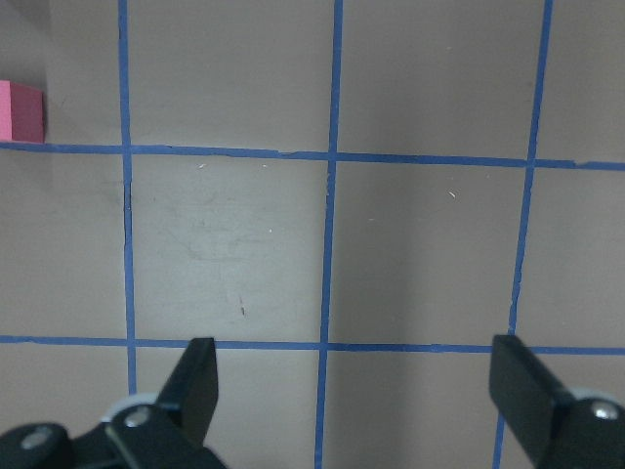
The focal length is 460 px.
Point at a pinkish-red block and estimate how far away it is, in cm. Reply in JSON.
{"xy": [20, 109], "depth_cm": 48.0}
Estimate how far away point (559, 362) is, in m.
0.594
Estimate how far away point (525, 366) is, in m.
0.120
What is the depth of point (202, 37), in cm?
51.5
